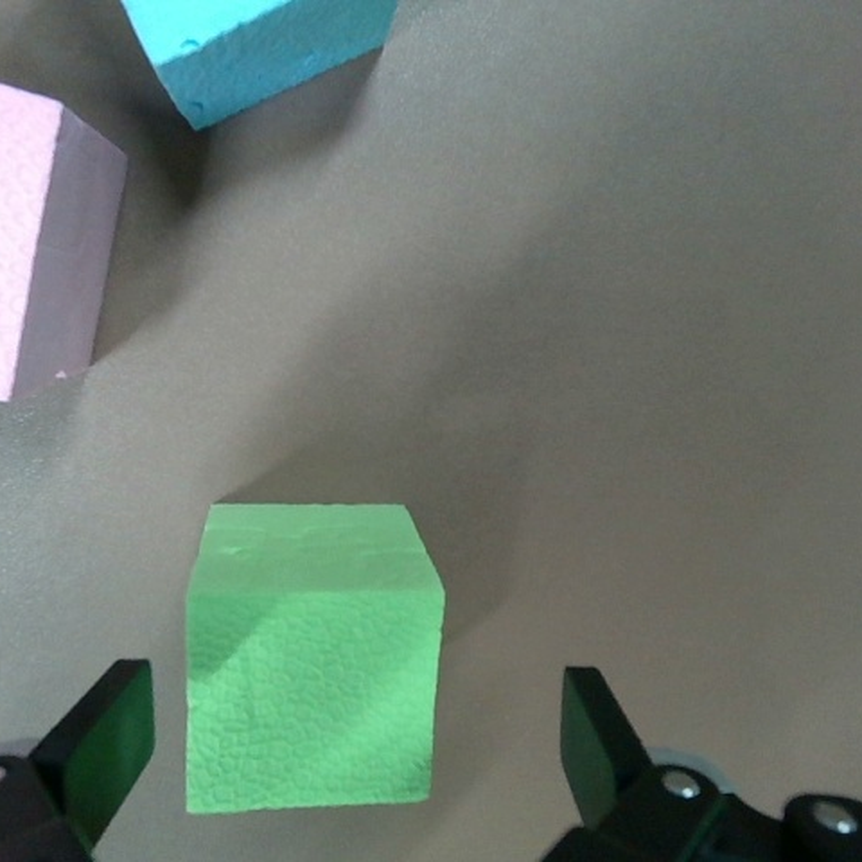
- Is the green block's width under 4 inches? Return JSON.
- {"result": true}
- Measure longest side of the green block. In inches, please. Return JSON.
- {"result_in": 3.2}
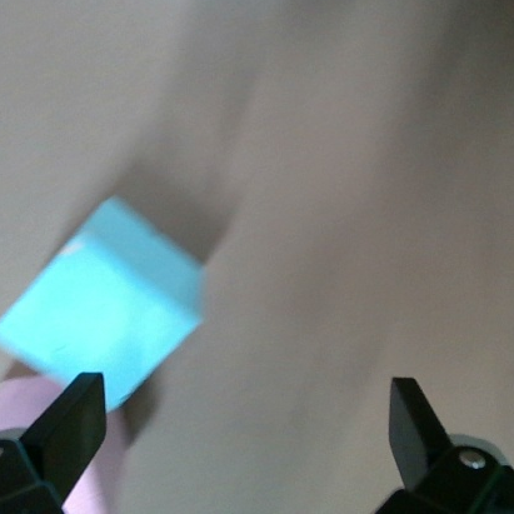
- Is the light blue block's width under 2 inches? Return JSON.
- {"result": false}
